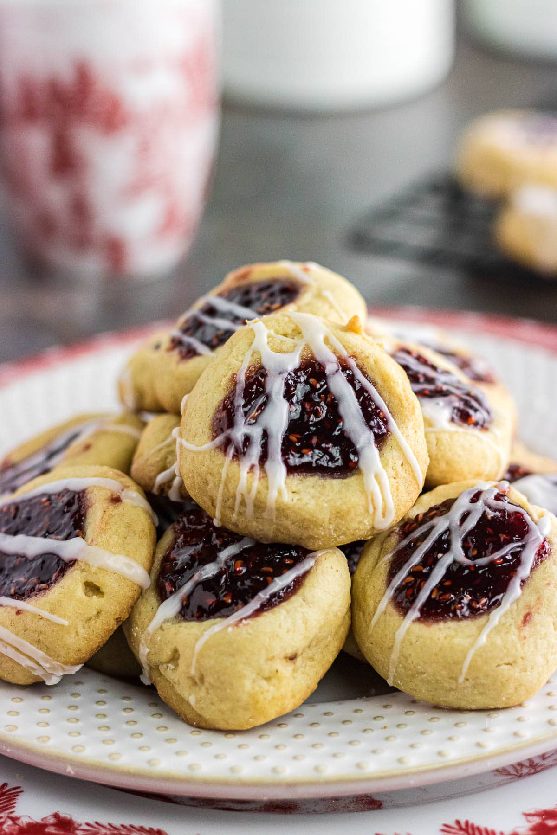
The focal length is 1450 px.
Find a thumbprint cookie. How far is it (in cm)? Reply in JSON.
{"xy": [302, 434], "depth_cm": 27.8}
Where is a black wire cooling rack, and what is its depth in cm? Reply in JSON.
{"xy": [437, 231], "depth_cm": 57.7}
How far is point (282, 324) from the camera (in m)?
0.29
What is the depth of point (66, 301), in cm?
55.5
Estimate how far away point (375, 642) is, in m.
0.28
